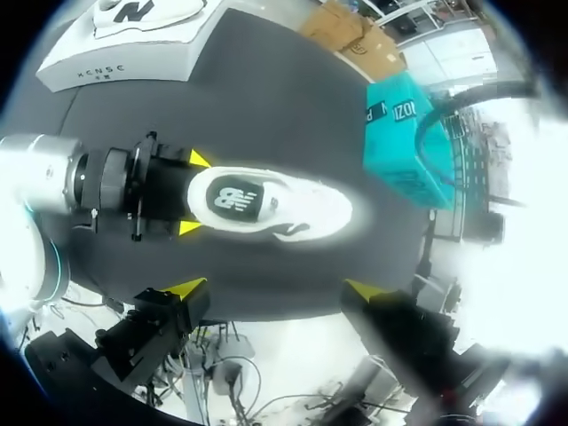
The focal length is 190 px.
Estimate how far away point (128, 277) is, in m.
0.231
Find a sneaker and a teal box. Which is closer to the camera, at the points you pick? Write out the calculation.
Sneaker: pixel (284, 203), depth: about 24.1 cm
Teal box: pixel (399, 141), depth: about 32.2 cm
Compare the depths: 24.1 < 32.2
Answer: sneaker
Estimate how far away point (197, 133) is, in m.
0.267
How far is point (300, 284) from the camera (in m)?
0.373
